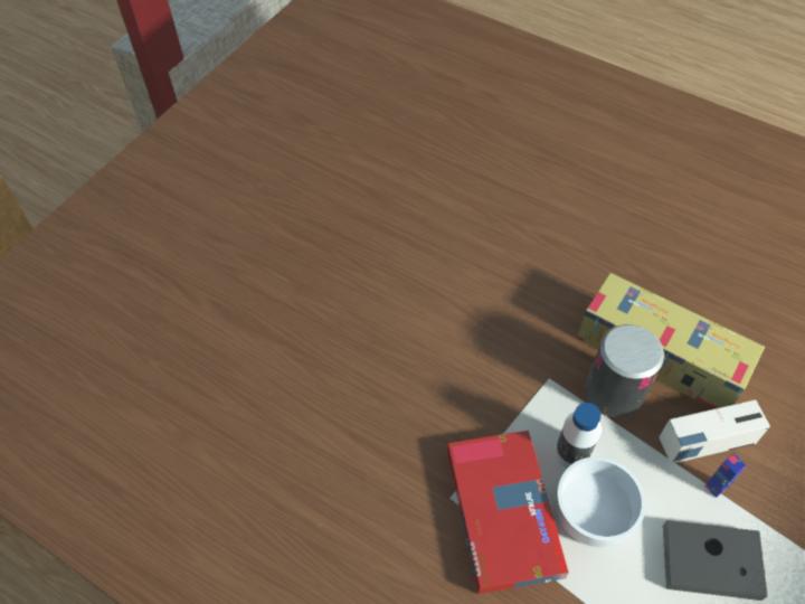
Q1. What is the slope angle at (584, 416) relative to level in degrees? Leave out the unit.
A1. 1

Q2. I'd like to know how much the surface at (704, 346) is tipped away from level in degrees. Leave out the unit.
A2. 0

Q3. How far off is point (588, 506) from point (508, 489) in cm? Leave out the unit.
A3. 10

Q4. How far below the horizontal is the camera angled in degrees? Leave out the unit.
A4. 56

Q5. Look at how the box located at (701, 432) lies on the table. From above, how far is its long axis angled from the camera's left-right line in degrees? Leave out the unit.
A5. 13

